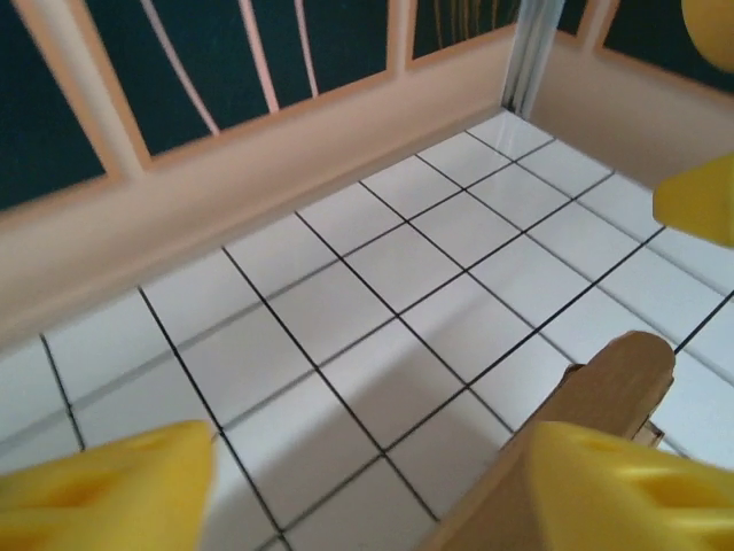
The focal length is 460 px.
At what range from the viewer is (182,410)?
0.404 meters

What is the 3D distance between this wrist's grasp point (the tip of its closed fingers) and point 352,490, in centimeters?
30.0

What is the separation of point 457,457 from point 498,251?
0.246 meters

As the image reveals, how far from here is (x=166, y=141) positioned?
455 mm

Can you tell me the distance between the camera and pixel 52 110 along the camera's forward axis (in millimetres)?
377

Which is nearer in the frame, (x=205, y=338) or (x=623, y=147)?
(x=205, y=338)

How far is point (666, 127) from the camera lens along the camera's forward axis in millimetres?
610

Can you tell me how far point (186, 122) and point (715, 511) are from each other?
49.3 centimetres

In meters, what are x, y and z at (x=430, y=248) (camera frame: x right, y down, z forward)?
(0.077, -0.034, 0.530)

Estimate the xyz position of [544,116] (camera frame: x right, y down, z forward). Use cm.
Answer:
(30.0, -27.0, 75.5)

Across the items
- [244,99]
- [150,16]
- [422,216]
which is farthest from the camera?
[422,216]

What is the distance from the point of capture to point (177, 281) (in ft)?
1.633

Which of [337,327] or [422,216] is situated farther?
[422,216]

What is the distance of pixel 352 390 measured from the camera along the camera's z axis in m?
0.416

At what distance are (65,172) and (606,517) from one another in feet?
1.589

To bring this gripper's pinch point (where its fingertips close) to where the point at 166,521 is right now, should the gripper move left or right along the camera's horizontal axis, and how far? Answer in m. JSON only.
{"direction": "left", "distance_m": 0.034}

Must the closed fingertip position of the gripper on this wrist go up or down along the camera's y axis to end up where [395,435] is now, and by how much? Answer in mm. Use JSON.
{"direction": "down", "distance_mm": 101}

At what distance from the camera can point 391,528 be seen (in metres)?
0.343

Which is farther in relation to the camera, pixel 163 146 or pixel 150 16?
pixel 163 146

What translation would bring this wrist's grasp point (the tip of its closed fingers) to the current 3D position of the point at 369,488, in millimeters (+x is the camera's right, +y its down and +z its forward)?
(3, 134, 268)

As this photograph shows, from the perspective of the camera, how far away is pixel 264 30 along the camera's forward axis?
0.446 meters

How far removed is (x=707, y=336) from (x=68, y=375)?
626 millimetres

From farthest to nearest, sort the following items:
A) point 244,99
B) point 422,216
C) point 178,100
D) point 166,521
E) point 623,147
point 623,147 → point 422,216 → point 244,99 → point 178,100 → point 166,521

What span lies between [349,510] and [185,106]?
1.306 ft

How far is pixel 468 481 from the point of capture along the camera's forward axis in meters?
0.365

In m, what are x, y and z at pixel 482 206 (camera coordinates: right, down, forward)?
(0.149, -0.092, 0.577)

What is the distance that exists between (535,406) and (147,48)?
1.529ft
